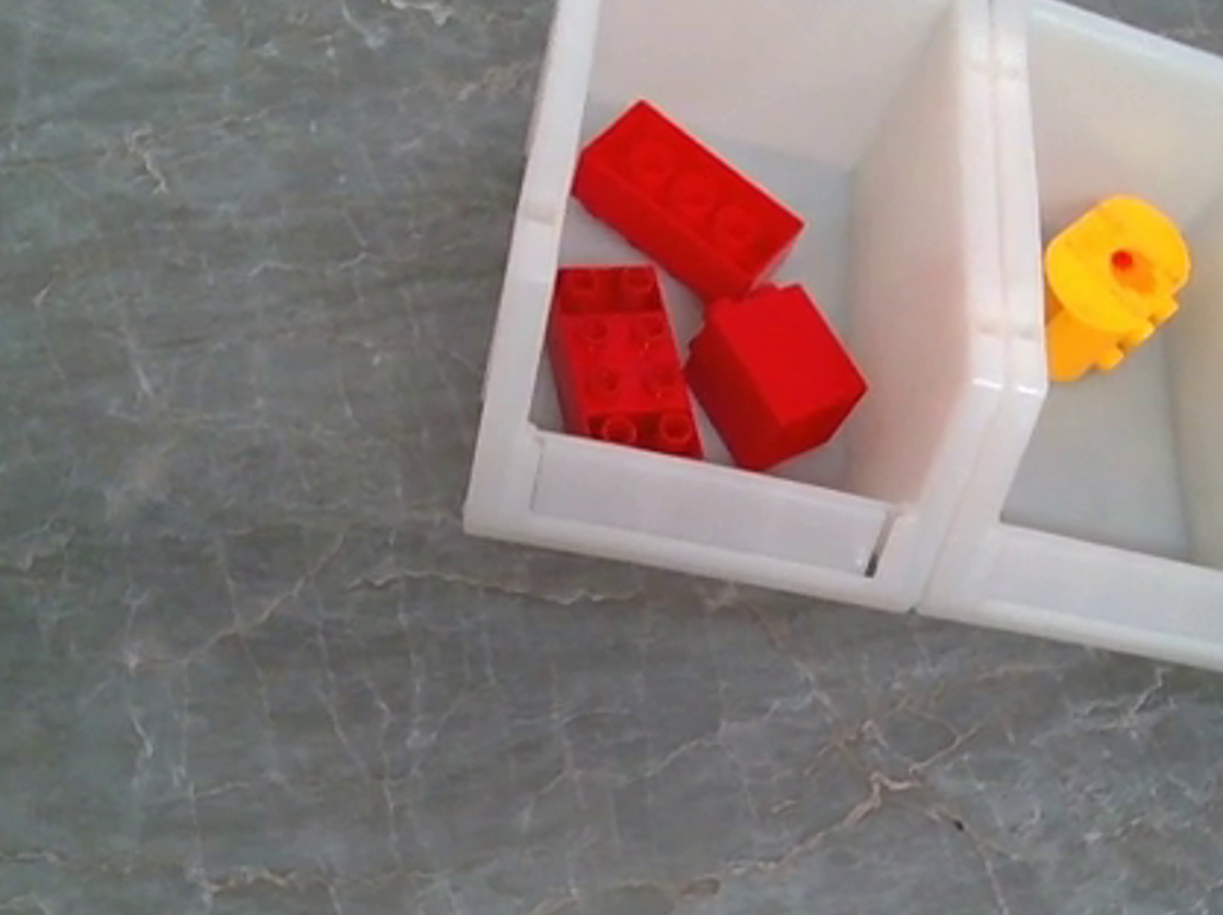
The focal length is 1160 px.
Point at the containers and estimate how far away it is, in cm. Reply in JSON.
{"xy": [711, 520], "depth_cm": 28.5}
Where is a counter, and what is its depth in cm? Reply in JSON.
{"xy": [209, 623], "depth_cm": 28.3}
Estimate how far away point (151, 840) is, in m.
0.26
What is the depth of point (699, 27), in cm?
33.6
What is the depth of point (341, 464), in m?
0.31
